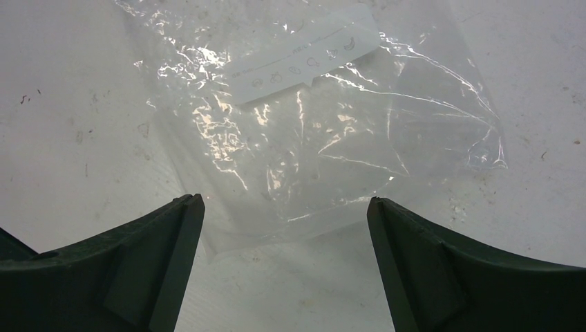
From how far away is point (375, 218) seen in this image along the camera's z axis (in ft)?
0.463

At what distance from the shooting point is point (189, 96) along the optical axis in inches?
10.25

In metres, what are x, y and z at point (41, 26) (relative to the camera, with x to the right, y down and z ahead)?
(-0.224, -0.125, 0.266)

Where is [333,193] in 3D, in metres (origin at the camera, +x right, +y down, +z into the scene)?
(0.036, 0.024, 0.255)

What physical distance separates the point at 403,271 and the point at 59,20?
0.339 m

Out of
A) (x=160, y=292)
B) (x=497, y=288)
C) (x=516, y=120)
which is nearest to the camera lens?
(x=497, y=288)

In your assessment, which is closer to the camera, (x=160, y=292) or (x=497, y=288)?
(x=497, y=288)

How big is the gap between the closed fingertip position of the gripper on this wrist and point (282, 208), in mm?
109

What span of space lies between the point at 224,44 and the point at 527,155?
0.274 m

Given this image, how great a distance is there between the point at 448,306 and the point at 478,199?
0.209 meters

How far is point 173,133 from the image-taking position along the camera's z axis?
26.1cm

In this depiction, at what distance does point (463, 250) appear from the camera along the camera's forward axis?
0.080 meters

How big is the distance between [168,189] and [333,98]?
0.533ft

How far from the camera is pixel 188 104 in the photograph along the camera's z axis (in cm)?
26.0

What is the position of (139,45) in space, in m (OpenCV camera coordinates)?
(-0.134, -0.105, 0.262)

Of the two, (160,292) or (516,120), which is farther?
(516,120)

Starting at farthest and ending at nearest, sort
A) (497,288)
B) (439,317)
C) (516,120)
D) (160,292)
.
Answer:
(516,120) → (160,292) → (439,317) → (497,288)

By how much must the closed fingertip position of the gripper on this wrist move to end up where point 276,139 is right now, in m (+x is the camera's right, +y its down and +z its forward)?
(-0.009, -0.041, 0.108)

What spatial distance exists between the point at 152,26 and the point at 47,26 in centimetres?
9.7

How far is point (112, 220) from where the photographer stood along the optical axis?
10.36 inches

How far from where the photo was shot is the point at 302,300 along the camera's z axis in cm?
25.6

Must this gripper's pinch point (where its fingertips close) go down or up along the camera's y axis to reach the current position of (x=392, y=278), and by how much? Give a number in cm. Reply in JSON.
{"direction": "down", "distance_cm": 2.6}

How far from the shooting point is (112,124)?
0.263 metres

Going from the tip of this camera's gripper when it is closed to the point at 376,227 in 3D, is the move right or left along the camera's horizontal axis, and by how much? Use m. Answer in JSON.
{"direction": "right", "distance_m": 0.043}

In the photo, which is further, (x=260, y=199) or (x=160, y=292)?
(x=260, y=199)

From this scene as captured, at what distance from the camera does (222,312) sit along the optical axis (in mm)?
259

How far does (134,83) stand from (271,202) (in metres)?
0.160
